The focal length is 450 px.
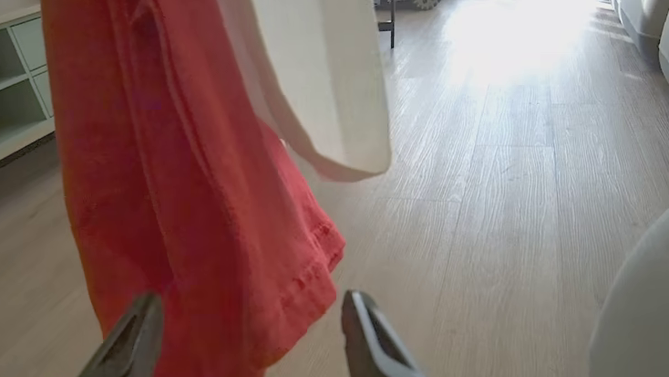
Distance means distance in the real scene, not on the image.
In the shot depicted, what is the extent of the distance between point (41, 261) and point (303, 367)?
72.5cm

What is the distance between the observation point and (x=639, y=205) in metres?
0.95

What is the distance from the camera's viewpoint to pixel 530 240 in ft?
2.91

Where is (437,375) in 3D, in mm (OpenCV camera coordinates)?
(140, 257, 636)

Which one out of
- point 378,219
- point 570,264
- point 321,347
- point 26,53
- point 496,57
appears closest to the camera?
point 321,347

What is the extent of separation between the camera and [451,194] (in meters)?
1.05

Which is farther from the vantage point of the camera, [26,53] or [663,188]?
[26,53]

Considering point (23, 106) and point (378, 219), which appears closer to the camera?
point (378, 219)

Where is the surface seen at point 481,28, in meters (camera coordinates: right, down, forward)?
(0.663, -0.728, 2.334)

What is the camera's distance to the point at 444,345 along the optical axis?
681 mm

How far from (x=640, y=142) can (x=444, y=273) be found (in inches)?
25.59

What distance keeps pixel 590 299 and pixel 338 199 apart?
1.709ft

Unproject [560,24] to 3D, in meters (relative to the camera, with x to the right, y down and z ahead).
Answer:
(0.944, -0.688, 2.197)

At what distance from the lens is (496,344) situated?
0.68 meters

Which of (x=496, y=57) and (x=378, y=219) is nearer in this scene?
(x=378, y=219)

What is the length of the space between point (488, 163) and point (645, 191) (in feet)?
0.98

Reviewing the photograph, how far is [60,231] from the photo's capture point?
1.08 meters

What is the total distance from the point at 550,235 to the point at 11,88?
1.54 meters

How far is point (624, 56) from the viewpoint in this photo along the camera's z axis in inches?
67.94

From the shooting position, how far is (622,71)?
5.259 feet

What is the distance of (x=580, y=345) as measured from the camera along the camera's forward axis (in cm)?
66.6

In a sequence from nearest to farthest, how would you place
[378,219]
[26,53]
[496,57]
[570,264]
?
[570,264]
[378,219]
[26,53]
[496,57]

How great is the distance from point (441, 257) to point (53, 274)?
82.0 cm
